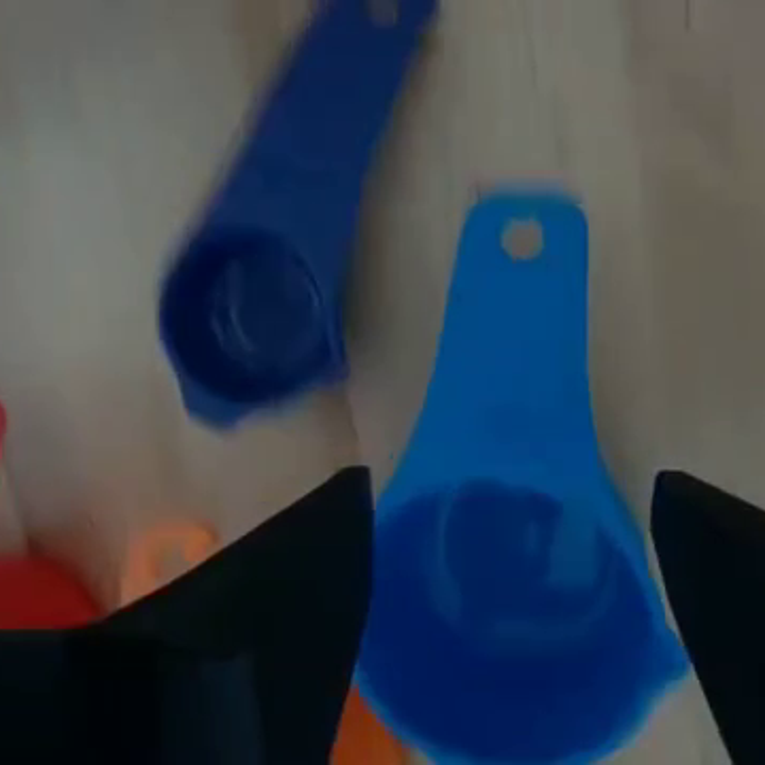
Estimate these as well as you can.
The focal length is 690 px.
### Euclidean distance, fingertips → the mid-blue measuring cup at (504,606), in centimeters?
8.5 centimeters.

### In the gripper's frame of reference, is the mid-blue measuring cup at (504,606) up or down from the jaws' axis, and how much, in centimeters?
Down 6.3 centimeters.

